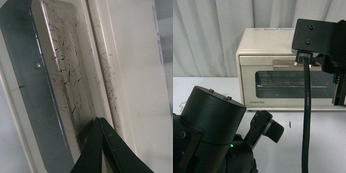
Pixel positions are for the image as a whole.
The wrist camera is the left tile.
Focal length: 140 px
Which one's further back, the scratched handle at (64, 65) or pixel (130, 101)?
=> pixel (130, 101)
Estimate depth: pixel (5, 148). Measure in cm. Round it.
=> around 23 centimeters
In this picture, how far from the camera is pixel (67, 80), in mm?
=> around 86 millimeters
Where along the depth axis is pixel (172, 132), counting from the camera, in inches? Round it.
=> around 11 inches
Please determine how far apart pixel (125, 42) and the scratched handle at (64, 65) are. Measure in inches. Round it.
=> around 2 inches
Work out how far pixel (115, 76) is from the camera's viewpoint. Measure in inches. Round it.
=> around 4 inches
